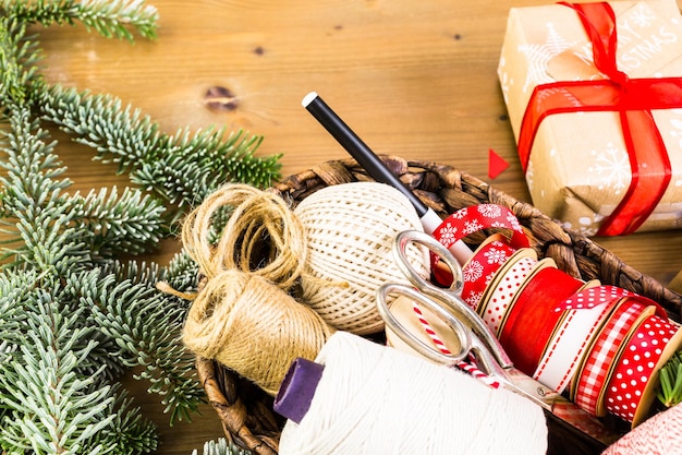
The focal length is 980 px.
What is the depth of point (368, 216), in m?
0.491
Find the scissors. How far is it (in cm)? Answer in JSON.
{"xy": [471, 335], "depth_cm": 46.3}
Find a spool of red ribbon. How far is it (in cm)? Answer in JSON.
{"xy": [535, 316], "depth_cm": 48.6}
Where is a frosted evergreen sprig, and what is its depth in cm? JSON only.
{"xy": [159, 150], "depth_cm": 57.5}
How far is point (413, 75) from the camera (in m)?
0.660
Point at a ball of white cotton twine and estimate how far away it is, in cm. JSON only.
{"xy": [355, 251], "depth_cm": 48.9}
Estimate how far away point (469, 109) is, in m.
0.646
